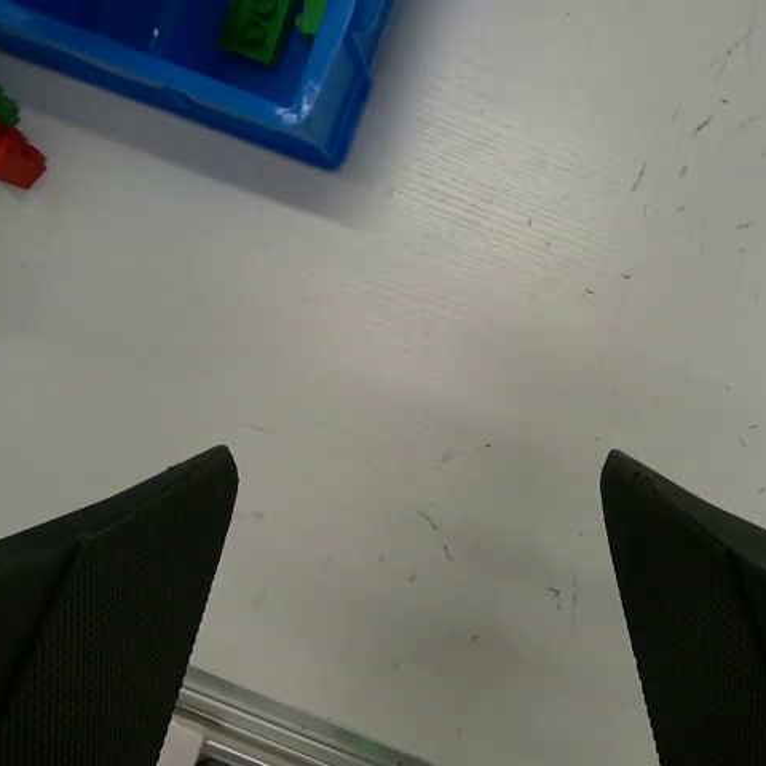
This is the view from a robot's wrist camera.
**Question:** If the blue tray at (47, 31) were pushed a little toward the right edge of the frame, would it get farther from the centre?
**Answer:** No

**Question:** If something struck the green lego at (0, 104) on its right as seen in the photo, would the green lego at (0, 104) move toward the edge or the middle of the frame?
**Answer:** The edge

